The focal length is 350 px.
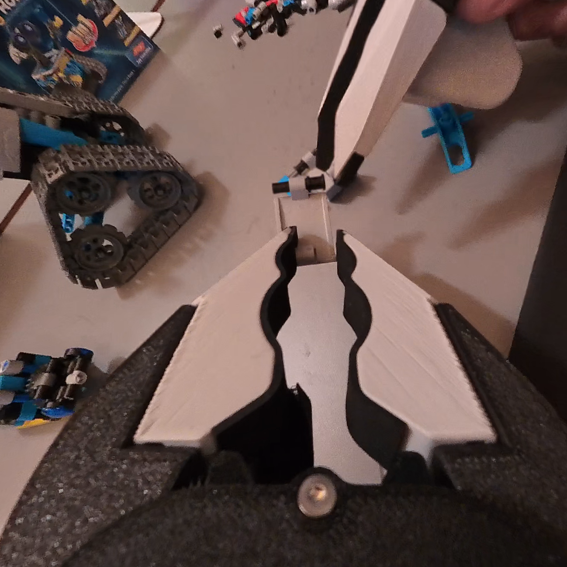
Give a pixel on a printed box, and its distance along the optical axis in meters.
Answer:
(39,16), 0.359 meters

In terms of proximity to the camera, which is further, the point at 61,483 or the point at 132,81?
the point at 132,81

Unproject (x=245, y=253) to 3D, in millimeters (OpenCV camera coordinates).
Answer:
(-22, -21, 238)

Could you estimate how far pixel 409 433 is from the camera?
6.4cm

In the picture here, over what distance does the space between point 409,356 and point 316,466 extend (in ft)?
0.369

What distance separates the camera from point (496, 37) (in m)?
0.112

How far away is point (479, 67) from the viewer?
0.381ft

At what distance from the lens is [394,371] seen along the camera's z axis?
0.243 ft

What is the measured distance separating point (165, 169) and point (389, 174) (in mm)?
151

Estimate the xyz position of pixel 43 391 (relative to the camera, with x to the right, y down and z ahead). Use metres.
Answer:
(-0.139, 0.063, 0.231)

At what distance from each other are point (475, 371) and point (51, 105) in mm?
304

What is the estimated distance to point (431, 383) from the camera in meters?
0.071

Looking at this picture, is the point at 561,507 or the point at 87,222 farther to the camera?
the point at 87,222

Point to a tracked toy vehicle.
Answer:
(116, 193)

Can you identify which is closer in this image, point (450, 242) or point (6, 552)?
point (6, 552)

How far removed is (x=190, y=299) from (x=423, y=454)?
205mm

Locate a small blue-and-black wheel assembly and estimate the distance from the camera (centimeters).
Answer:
(23, 391), 23.8 centimeters

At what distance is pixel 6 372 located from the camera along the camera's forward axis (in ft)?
0.753

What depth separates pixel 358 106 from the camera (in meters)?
0.120

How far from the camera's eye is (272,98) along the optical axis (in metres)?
0.288
